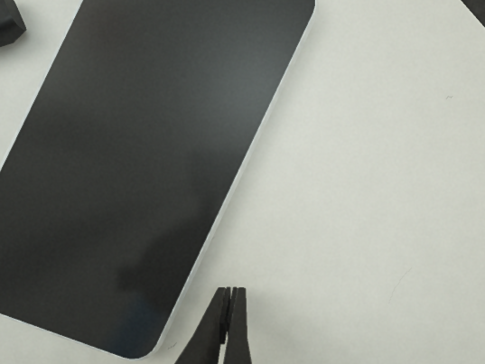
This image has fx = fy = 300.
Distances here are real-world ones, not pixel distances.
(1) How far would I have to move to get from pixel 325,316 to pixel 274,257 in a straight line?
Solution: I'd say 0.035 metres.
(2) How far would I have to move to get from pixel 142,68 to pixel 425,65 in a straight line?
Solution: I'd say 0.115 metres.
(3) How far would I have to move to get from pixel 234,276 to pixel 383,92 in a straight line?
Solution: I'd say 0.099 metres.
